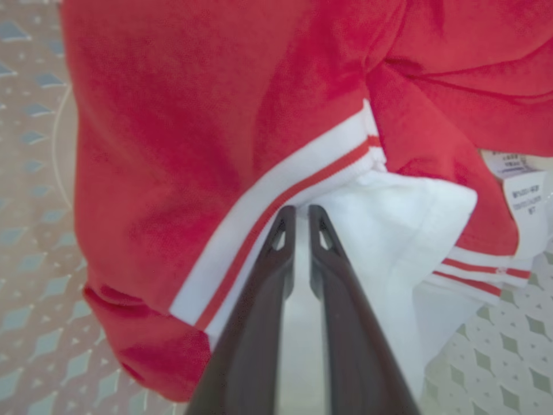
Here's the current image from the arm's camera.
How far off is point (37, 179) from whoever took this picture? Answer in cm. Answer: 10.3 centimeters
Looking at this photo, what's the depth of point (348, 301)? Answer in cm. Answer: 6.5 centimeters
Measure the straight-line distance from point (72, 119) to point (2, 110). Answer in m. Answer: 0.022 meters
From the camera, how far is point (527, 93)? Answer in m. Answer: 0.085 meters
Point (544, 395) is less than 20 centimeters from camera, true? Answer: yes
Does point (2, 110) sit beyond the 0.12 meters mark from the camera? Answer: no
